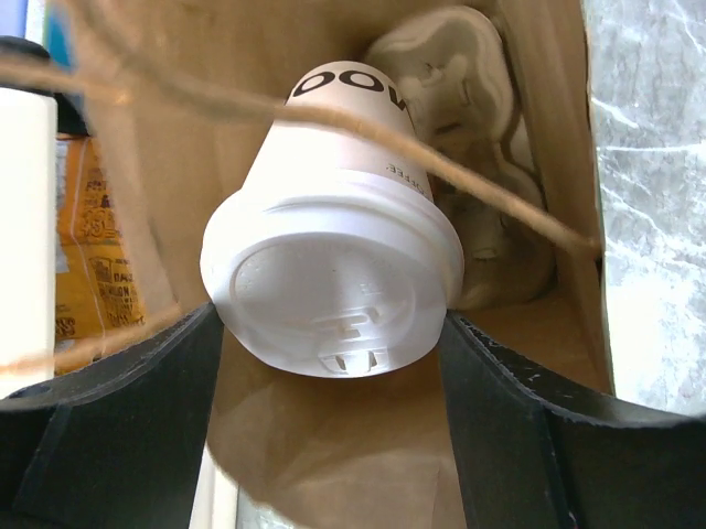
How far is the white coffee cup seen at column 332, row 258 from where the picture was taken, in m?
0.126 metres
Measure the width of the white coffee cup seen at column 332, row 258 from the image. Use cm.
7.7 centimetres
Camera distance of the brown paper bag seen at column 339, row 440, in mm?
159 millimetres
